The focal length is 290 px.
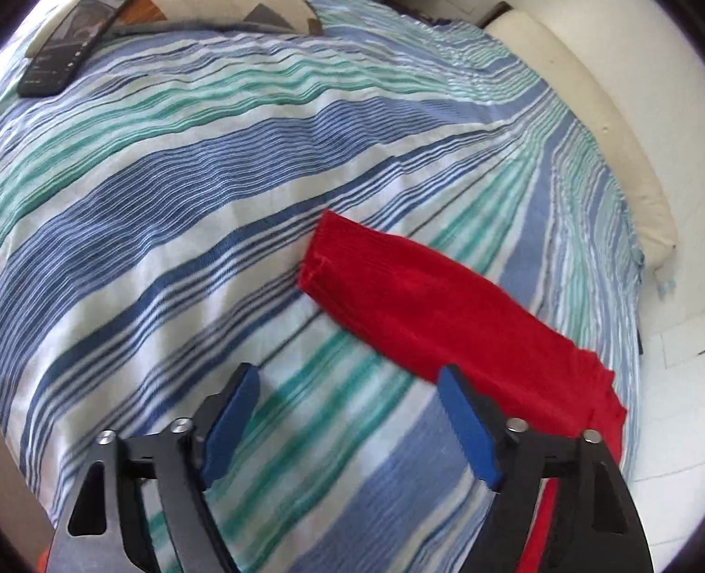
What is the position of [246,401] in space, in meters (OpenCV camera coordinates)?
(-0.037, 0.041, 0.090)

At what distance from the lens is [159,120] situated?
4.80 inches

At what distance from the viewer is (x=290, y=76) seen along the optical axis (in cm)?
19.3

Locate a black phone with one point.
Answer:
(74, 34)

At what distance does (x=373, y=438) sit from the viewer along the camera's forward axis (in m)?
0.125

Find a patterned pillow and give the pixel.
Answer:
(241, 7)

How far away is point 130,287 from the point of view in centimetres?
9.5

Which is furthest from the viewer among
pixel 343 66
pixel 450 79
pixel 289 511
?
pixel 450 79

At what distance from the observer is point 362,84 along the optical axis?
0.770 ft

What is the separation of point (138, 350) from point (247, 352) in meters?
0.048

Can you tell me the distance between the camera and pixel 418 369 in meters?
0.149

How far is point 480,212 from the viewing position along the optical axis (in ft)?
0.808

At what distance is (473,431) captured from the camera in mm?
76

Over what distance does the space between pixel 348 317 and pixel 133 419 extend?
112 millimetres

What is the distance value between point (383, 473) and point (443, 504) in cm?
5.3

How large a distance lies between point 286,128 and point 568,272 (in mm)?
436

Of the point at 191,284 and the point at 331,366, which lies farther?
the point at 331,366

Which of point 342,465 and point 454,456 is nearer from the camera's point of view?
point 342,465

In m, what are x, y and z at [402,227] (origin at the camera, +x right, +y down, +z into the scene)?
(0.034, -0.040, 0.190)
